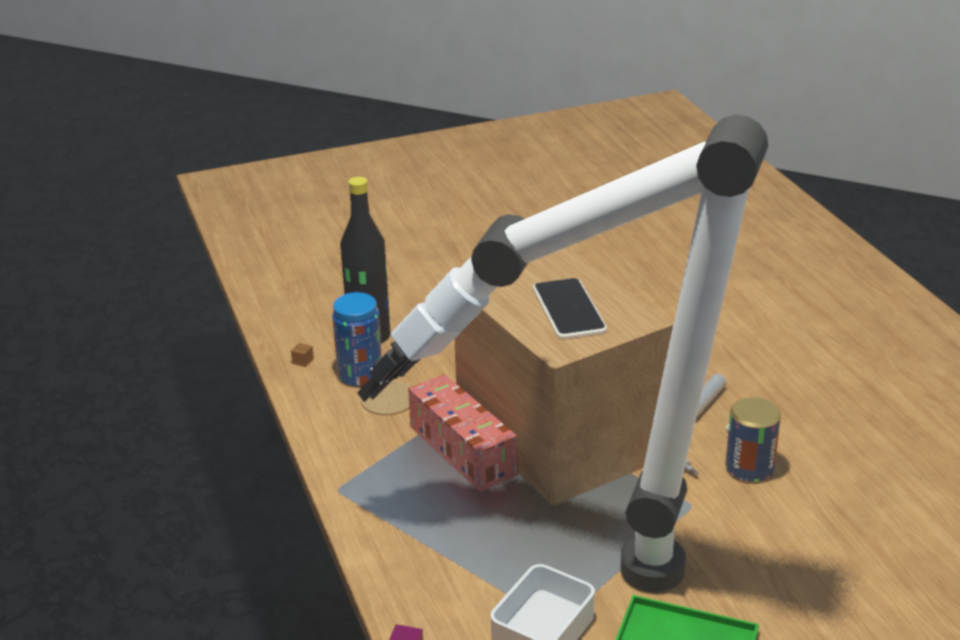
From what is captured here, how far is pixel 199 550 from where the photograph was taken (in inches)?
119.90

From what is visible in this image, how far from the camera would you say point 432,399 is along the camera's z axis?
215.3 cm

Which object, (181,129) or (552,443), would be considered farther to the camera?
(181,129)

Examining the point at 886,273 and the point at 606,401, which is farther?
the point at 886,273

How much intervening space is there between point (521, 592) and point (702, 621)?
0.792 feet

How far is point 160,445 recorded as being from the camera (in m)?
3.367

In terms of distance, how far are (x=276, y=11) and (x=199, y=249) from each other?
1303 millimetres

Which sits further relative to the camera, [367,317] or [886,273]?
[886,273]

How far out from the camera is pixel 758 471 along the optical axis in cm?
207.2

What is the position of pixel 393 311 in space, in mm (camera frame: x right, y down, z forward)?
(-156, -15, 2518)

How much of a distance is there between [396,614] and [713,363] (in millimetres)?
772

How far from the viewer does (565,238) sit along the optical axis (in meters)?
1.711

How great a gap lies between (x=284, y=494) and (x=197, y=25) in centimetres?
265.5

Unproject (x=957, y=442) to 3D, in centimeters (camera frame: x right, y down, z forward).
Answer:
(73.9, 19.0, 216.1)

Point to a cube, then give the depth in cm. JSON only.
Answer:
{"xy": [302, 355], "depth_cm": 236.0}

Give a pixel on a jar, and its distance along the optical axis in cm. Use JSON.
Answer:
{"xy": [356, 337], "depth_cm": 226.3}

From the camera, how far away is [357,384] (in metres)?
2.313

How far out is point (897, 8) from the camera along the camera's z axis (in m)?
4.138

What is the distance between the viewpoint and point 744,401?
2076 millimetres
